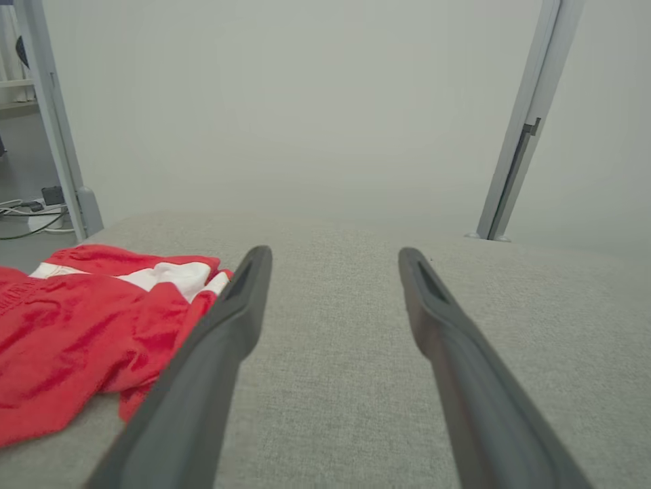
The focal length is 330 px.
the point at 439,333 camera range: 2.9 inches.
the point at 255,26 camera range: 24.8 inches.
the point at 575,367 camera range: 9.9 inches.
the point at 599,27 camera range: 20.9 inches.
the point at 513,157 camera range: 26.7 inches.
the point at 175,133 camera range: 30.3 inches.
